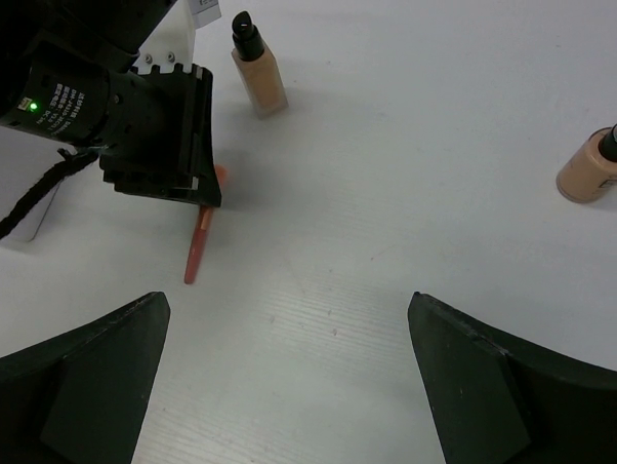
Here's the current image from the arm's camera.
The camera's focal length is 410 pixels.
Tell the distance of the fingers tips to the bottle at <255, 62>. Use a full sentence.
The gap from the gripper tips to the bottle at <255, 62> is around 25.9 centimetres.
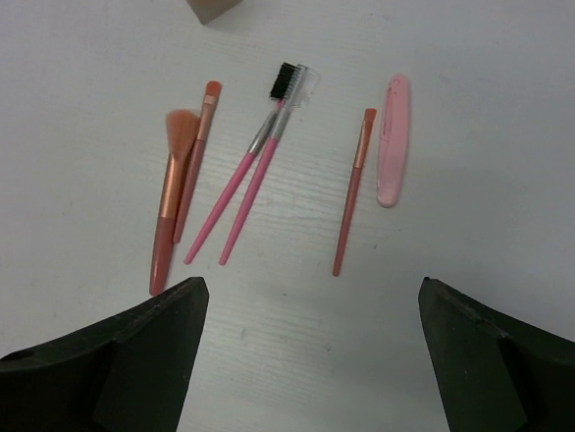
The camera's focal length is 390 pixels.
Tell the distance of the fingers tips to the pink stick at <256, 182>. Use a full sentence.
The gap from the gripper tips to the pink stick at <256, 182> is around 10.8 centimetres.
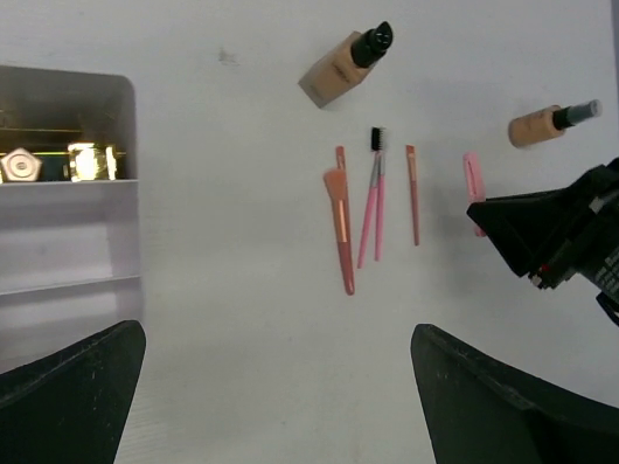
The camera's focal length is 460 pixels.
Tell the distance of the fingers tips to the white compartmented organizer at <33, 264>. Use a full sentence.
The gap from the gripper tips to the white compartmented organizer at <33, 264> is around 23.5 centimetres.
